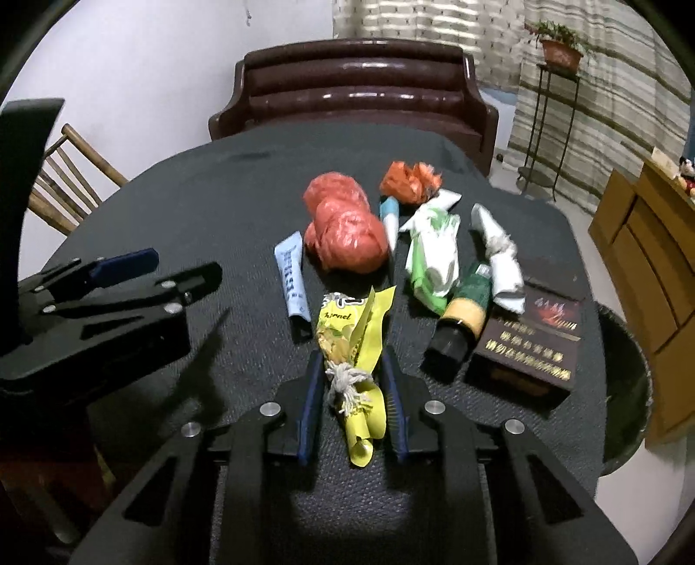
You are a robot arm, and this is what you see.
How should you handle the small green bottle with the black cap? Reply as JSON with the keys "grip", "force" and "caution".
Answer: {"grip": "close the jaws around the sides of the bottle body", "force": "gentle but firm", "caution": "it may be glass, so avoid squeezing hard or dropping it"}
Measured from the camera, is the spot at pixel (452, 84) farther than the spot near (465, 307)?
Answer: Yes.
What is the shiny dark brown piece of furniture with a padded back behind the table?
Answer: A leather-look sofa
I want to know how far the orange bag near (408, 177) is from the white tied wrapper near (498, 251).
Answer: About 106mm.
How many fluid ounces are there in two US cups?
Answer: 16 fluid ounces
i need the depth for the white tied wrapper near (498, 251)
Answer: About 145mm.
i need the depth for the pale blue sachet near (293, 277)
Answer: About 153mm.
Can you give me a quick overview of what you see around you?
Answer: I'm looking at a dark-covered table with a small group of items on it, including crumpled wrappers, knotted plastic bags, a small bottle and a box. Black gripper parts are visible at the left and in the foreground. Beyond the table there is a brown sofa, a potted plant on a tall stand, curtains and a wooden cabinet.
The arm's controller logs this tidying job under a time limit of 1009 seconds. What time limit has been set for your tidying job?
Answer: 1009 seconds
